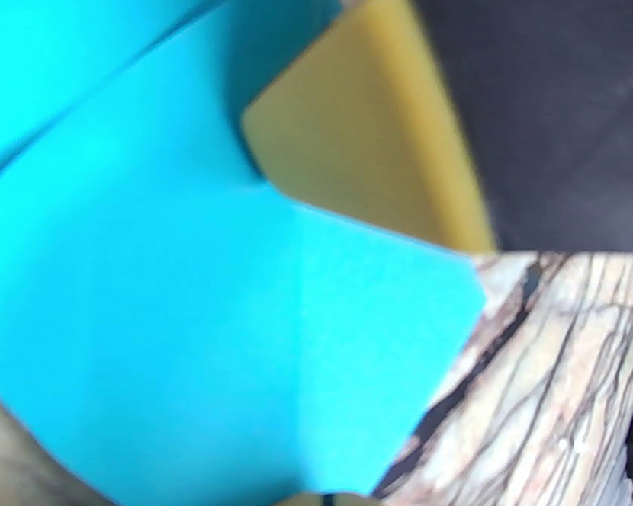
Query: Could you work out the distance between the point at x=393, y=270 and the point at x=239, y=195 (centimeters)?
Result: 4.0 cm
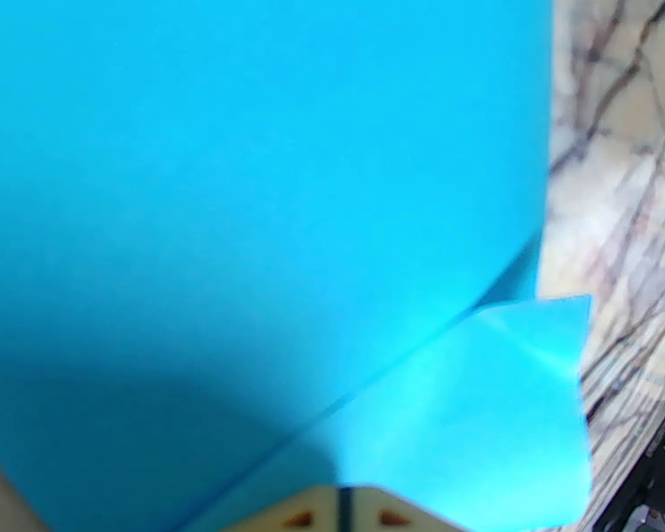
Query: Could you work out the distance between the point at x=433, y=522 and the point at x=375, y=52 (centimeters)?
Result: 6.3 cm
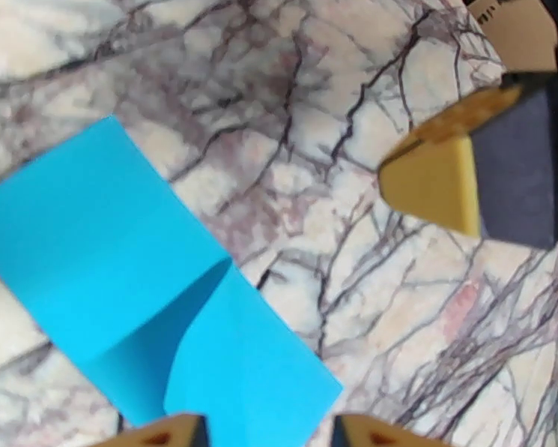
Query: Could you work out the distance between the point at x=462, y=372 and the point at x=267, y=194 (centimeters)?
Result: 19.4 cm
